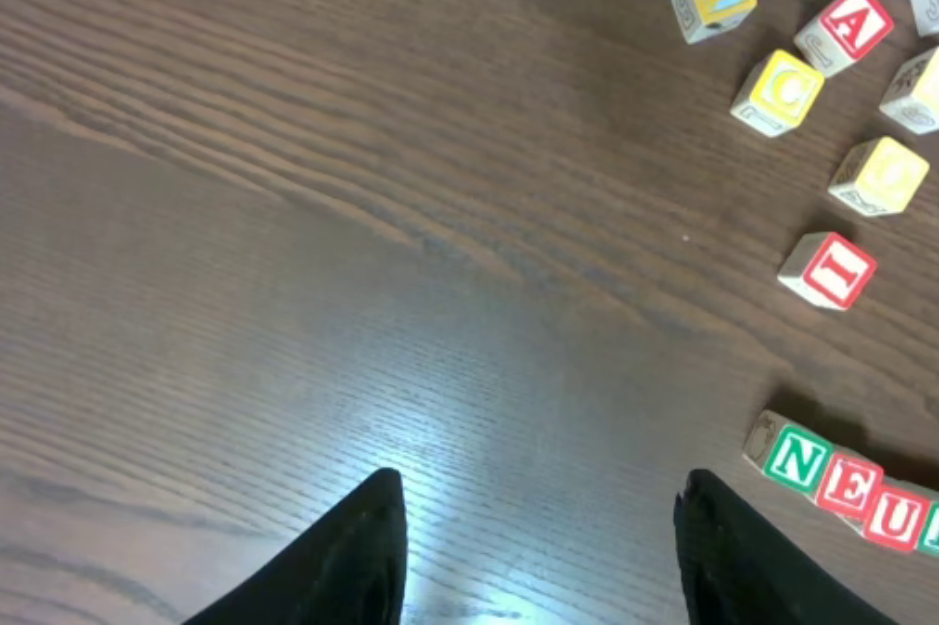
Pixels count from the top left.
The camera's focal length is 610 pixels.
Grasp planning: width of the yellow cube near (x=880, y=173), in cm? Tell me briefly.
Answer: Measured across, the yellow cube near (x=880, y=173) comes to 3.9cm.
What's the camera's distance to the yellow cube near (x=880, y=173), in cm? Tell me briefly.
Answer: The yellow cube near (x=880, y=173) sits 30.6cm from the camera.
